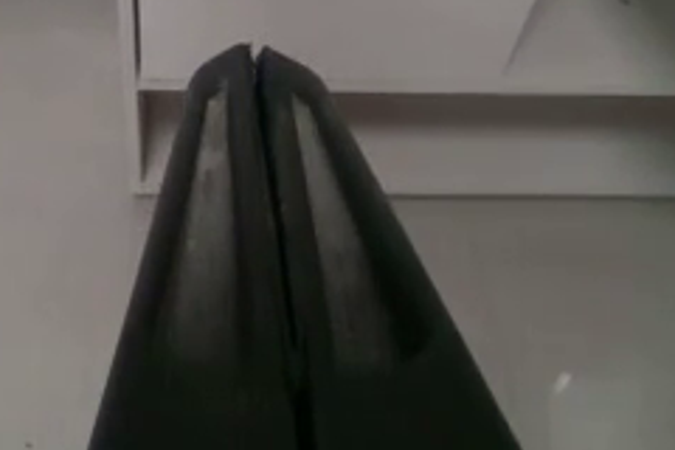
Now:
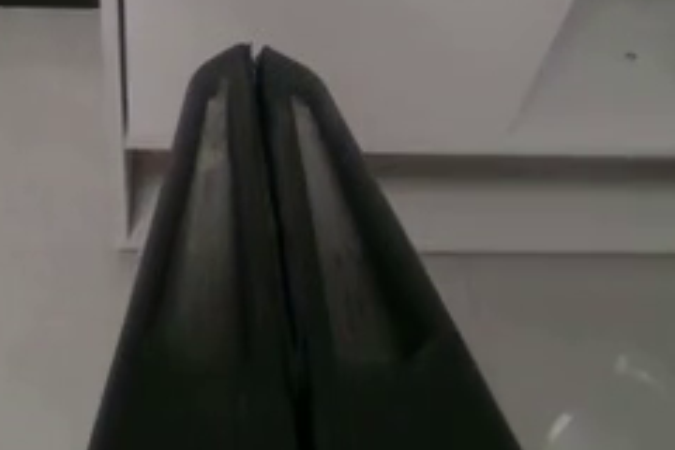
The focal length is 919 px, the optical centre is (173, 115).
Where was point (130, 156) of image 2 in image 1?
[143, 98]
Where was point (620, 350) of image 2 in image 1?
[615, 286]
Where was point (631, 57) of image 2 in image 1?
[622, 1]
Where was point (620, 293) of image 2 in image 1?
[616, 234]
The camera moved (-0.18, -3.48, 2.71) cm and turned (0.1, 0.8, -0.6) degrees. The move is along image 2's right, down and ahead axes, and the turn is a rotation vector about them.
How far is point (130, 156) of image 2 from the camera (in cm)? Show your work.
Same point in image 1: (143, 98)
Lens distortion: small
Without the rotation = (143, 98) rotated by (-0.1, -0.8, 0.6) degrees = (130, 99)
Disparity in y = 99 − 156 = -57 px
Pixels from centre = 99 − 115 = -16 px
Depth = (focal length × move down − pixels from centre × move ahead) ÷ disparity = (919 × (-3.48) − (-16) × 2.71) ÷ (-57) = (-3198.12 − (-43.36)) ÷ (-57) = -3154.76 ÷ (-57) = 55.3 cm
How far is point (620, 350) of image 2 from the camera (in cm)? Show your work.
Same point in image 1: (615, 286)
Lens distortion: small
Without the rotation = (615, 286) rotated by (-0.1, -0.8, 0.6) degrees = (598, 291)
Disparity in y = 291 − 350 = -59 px
Pixels from centre = 291 − 115 = 176 px
Depth = (focal length × move down − pixels from centre × move ahead) ÷ disparity = (919 × (-3.48) − 176 × 2.71) ÷ (-59) = (-3198.12 − 476.96) ÷ (-59) = -3675.08 ÷ (-59) = 62.3 cm
